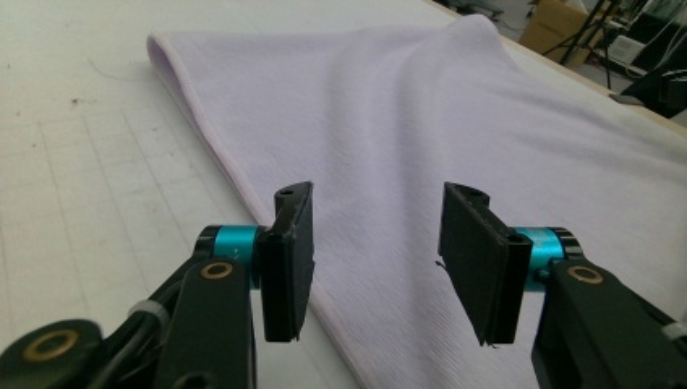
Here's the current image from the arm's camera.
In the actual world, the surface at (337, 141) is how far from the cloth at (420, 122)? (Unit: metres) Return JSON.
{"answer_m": 0.079}

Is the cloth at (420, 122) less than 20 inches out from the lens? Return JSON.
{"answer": true}

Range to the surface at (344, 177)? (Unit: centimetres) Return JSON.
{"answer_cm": 20.7}

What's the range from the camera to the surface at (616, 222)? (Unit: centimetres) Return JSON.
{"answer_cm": 22.9}

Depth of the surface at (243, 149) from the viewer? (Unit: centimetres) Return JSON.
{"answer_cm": 20.6}

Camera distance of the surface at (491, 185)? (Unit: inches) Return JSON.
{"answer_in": 9.1}

